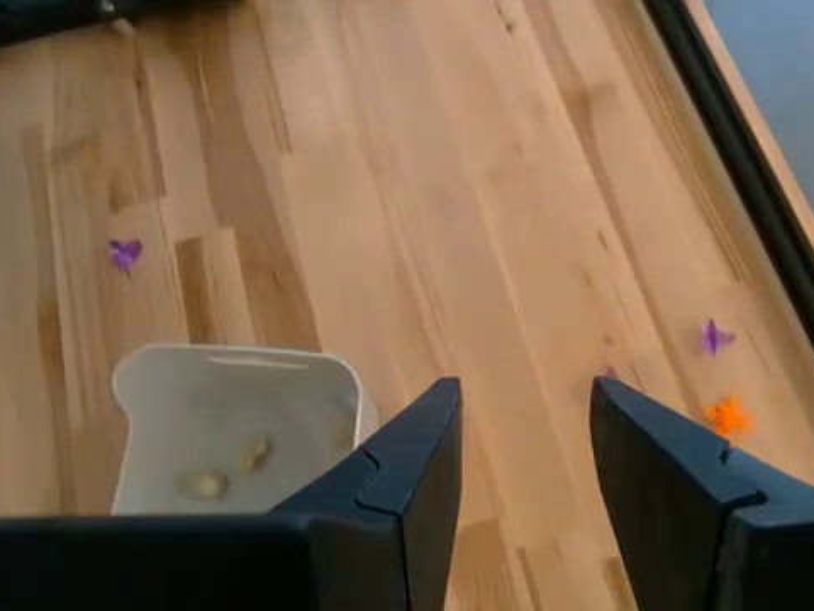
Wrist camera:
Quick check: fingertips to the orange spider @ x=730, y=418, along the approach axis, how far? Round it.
~22cm
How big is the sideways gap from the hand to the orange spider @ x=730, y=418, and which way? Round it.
right by 15cm
